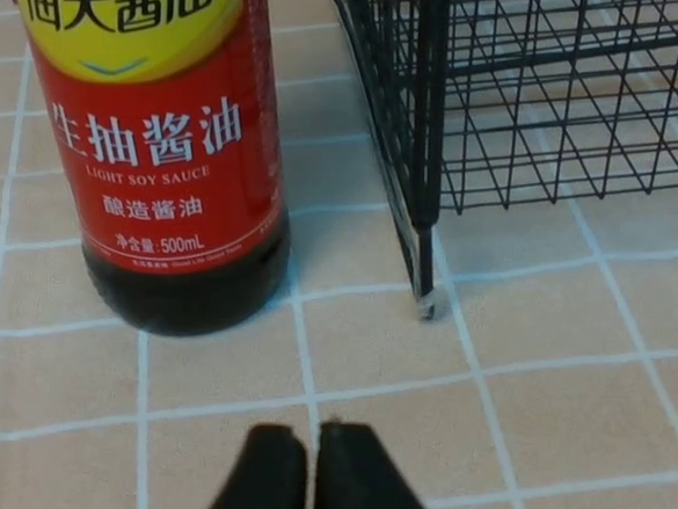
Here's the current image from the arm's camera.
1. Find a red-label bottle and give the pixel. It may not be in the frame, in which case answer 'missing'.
[145, 77]
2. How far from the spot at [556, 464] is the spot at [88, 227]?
roughly 0.151 m
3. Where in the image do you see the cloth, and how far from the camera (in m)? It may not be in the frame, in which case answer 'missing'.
missing
